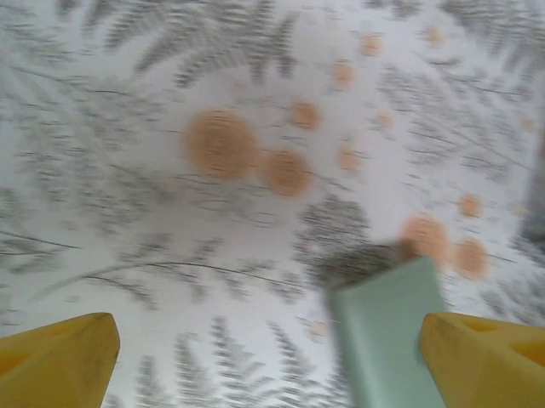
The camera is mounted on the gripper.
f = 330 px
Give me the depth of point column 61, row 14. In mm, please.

approx. 167mm

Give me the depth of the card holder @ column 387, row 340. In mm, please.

approx. 174mm

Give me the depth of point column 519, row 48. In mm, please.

approx. 287mm

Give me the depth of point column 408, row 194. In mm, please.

approx. 223mm

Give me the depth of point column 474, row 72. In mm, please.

approx. 263mm

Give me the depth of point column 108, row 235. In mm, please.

approx. 159mm

